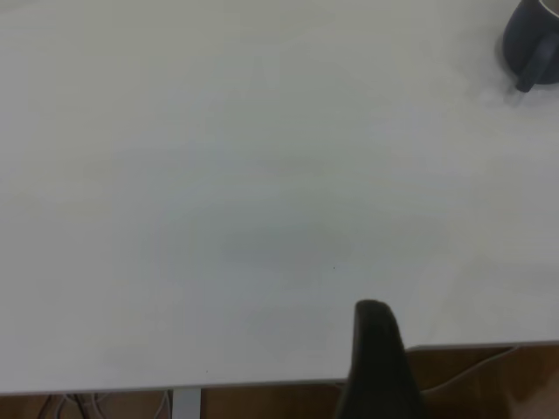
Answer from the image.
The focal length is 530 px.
shallower of the point at (120, 374) and the point at (10, 95) ... point at (120, 374)
shallower of the point at (233, 113) and the point at (334, 301) ... point at (334, 301)
estimated depth of the point at (26, 119) (cm) ... 56.2
range to the point at (274, 155) (cm) ... 53.8
the point at (149, 18) camera distance (cm) ... 61.6
Euclidean the point at (26, 119)–the point at (10, 95) (cm) ... 3.8
